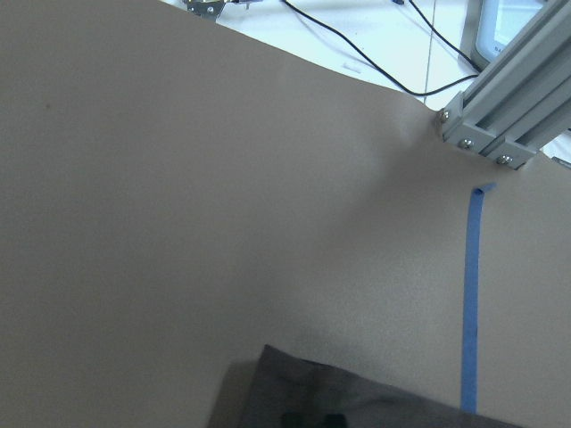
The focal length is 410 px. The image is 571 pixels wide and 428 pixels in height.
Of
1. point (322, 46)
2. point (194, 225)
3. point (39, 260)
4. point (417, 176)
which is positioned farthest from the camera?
point (322, 46)

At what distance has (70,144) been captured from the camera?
0.234m

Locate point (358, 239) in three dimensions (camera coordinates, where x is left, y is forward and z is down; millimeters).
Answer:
(-45, 257, 14)

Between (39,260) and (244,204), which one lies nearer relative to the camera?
(39,260)

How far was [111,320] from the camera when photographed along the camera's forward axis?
201 millimetres

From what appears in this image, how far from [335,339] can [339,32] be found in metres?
0.397

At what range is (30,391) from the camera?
7.06 inches

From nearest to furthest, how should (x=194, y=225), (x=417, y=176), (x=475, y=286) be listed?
(x=194, y=225)
(x=475, y=286)
(x=417, y=176)

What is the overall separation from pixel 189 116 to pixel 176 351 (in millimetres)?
143

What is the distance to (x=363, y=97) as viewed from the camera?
1.019 ft

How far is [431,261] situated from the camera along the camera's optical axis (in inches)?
10.42

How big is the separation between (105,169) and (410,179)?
0.196 m

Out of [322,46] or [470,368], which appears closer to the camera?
[470,368]

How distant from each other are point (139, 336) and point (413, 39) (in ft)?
1.631

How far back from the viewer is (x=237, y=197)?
9.74 inches

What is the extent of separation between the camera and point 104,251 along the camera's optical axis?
0.214 meters

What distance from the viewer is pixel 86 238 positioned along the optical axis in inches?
8.43

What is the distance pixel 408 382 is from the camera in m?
0.226

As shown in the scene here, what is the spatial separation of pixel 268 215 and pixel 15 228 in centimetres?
13.1

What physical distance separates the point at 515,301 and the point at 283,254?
6.18 inches

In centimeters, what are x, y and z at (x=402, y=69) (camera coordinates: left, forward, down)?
(-14.1, 50.2, -17.7)

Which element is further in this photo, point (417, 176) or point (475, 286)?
point (417, 176)

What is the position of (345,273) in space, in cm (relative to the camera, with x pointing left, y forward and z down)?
(-3.5, 24.5, 3.4)
